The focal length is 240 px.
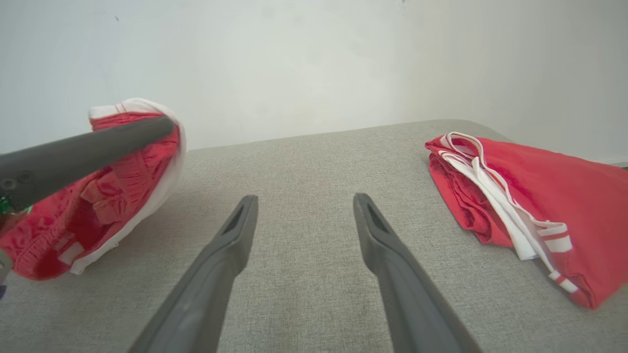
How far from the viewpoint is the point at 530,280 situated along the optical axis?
17.3 cm

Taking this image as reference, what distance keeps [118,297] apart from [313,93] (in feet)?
1.647

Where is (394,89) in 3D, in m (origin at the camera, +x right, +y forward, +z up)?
(0.182, 0.550, 0.244)

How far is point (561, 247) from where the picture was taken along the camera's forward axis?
16.2 cm

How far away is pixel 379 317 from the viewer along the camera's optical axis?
0.534 feet

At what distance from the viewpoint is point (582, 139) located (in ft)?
2.092

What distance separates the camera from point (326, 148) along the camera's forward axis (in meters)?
0.372

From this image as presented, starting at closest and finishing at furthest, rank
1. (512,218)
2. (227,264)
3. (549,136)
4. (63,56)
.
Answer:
1. (227,264)
2. (512,218)
3. (63,56)
4. (549,136)

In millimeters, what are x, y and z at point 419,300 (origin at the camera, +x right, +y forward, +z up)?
(28, 64, -28)

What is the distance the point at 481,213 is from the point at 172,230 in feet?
0.980

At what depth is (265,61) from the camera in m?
0.507

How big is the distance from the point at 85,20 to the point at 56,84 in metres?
0.165

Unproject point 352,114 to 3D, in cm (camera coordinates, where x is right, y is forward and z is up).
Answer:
(8.7, 57.7, 19.3)

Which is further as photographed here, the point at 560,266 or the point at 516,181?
the point at 516,181

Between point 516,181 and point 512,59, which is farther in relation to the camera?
point 512,59

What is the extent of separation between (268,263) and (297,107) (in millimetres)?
444

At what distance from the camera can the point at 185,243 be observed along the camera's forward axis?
0.753 feet

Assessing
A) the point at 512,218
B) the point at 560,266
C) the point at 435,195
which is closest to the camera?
the point at 560,266

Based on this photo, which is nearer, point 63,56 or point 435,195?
point 435,195

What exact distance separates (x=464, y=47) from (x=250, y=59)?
1.509 ft

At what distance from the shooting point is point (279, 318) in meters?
0.169

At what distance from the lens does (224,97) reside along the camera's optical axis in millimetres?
541

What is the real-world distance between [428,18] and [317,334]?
599 millimetres
